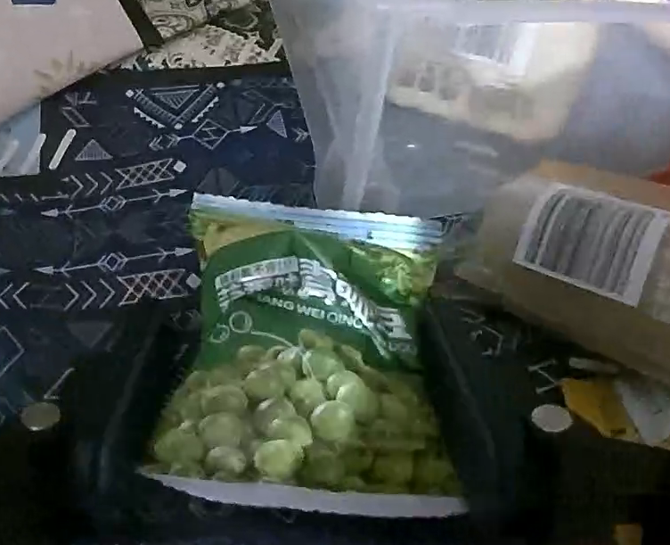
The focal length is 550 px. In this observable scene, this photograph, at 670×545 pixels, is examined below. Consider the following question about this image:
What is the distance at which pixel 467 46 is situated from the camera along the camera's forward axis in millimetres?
91

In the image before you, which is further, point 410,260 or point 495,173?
point 495,173

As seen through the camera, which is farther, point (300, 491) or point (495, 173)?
point (495, 173)

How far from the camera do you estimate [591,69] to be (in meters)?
0.108

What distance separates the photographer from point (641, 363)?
9.7cm

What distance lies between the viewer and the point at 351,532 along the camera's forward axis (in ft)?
0.344

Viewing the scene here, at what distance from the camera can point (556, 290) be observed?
0.354 feet

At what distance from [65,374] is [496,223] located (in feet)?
0.344

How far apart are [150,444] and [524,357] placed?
0.089 m

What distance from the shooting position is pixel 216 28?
0.607 ft

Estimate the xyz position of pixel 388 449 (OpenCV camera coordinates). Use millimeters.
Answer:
(10, 32, 95)

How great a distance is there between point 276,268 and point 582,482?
0.071 metres

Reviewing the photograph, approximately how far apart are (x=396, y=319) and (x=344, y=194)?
0.120 feet

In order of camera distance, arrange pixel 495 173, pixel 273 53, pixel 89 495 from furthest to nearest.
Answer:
pixel 273 53, pixel 495 173, pixel 89 495

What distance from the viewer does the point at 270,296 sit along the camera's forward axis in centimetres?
10.8

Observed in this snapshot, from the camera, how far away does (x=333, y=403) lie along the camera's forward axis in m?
0.094

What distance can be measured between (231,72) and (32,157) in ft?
0.244

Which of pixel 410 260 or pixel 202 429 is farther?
pixel 410 260

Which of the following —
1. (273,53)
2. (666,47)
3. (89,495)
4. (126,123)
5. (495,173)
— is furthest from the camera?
(273,53)

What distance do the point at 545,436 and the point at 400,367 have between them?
0.036 m

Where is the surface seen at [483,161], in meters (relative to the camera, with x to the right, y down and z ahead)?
(0.038, -0.027, 0.132)

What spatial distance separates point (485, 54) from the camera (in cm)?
9.4

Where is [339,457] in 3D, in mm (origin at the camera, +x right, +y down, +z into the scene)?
(1, 32, 92)
